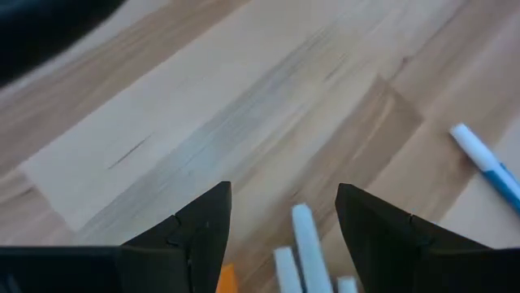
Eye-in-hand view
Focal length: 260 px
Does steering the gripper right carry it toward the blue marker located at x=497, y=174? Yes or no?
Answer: yes
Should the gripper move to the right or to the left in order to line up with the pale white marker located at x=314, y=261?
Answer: right
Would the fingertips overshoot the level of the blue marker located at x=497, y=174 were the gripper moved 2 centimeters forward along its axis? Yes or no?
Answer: no
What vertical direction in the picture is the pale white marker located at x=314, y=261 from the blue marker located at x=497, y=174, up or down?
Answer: down
